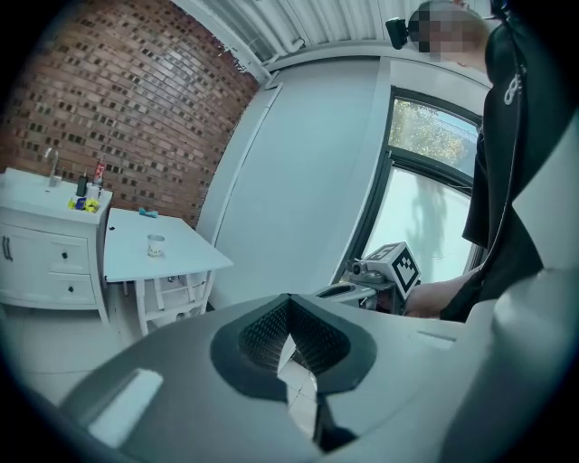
| the spot at pixel (230, 231) observed depth (inches) | 40.9 |
| depth at the spot at pixel (387, 156) (inches) | 30.1 |
| the spot at pixel (353, 184) depth value (inches) | 25.0 |
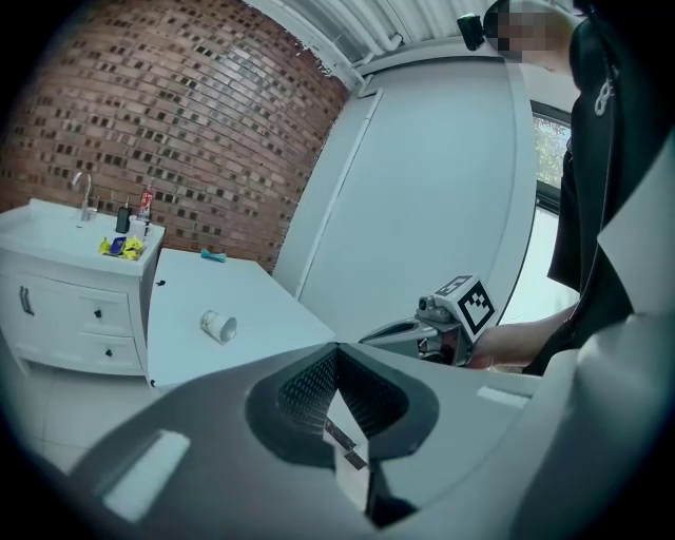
| the spot at pixel (280, 149) observed depth (inches) | 37.0 |
| depth at the spot at pixel (444, 289) (inches) | 8.5 |
| the spot at pixel (378, 180) depth value (inches) | 31.8 |
